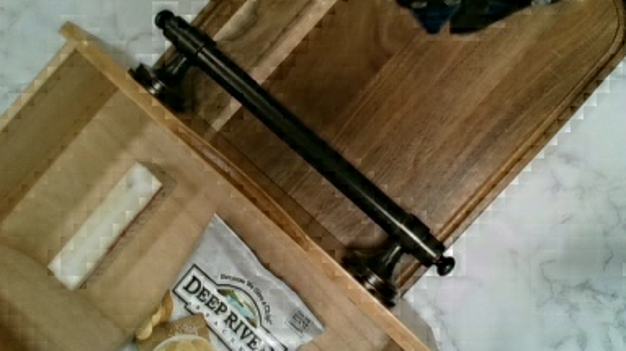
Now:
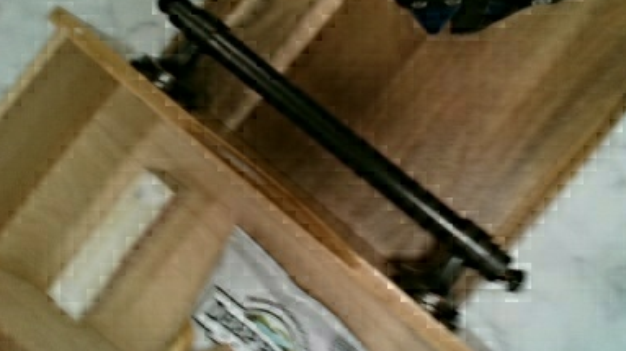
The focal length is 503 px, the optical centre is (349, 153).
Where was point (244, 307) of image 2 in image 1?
[217, 283]
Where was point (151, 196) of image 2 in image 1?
[141, 186]
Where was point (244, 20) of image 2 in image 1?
[232, 33]
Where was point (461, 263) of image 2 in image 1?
[400, 250]
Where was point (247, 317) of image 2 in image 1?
[219, 292]
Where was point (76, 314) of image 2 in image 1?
[72, 287]
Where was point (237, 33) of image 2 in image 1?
[224, 47]
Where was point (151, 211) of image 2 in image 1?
[139, 198]
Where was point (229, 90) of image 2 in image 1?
[215, 95]
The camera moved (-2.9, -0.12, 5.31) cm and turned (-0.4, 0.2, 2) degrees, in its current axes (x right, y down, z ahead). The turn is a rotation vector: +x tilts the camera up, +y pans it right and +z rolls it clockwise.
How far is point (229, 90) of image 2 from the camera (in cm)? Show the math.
In image 1: (215, 95)
Lens distortion: small
Without the rotation = (215, 95) rotated by (0.4, -0.2, -2) degrees = (211, 96)
Parallax in x = 211 - 229 = -18 px
Pixels from centre = 211 - 349 = -138 px
Depth = (focal length * move right - pixels from centre * move ahead) / parallax = (503 * (-2.9) - (-138) * 5.31) / (-18) = (-1458.7 - (-732.78)) / (-18) = -725.92 / (-18) = 40.3 cm
